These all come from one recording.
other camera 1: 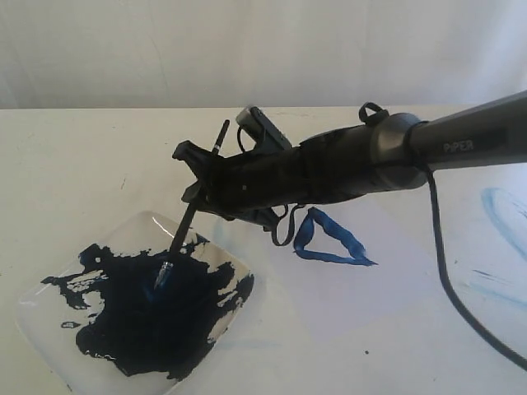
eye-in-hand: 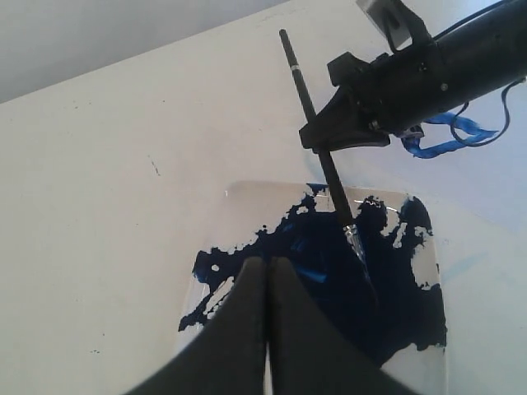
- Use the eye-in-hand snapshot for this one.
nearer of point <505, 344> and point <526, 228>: point <505, 344>
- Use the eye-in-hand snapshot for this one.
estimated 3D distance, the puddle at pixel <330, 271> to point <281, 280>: 332 millimeters
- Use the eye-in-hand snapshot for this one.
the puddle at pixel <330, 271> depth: 417 millimeters
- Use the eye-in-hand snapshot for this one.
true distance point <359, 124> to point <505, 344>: 237 millimeters
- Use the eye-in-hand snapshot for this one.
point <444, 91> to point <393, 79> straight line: 37 millimeters
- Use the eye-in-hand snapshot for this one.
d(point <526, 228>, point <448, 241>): 83 millimeters
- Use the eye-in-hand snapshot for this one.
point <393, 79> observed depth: 311 millimeters
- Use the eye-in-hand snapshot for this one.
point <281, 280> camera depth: 99 millimeters
